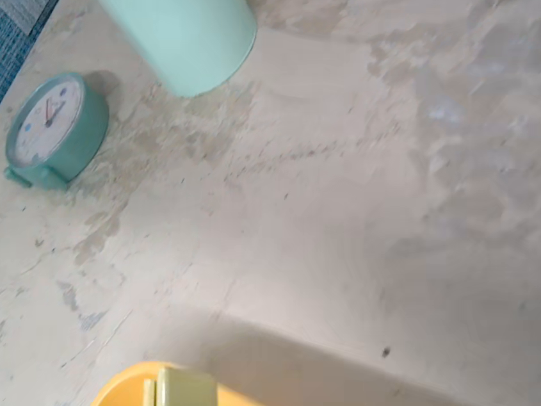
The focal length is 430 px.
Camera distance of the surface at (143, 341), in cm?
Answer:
The camera sees the surface at (143, 341) at a depth of 31.7cm.
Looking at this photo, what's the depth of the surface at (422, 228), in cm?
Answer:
The estimated depth of the surface at (422, 228) from the camera is 29.2cm.
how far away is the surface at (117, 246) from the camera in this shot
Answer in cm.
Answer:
Looking through the camera, the surface at (117, 246) is about 36.9cm away.
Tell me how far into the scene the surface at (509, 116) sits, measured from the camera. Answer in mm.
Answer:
Seen from the camera, the surface at (509, 116) lies at a depth of 307mm.
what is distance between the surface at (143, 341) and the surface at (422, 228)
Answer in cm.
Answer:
The segment joining the surface at (143, 341) and the surface at (422, 228) has a length of 20.3cm.
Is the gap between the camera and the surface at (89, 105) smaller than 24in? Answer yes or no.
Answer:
yes
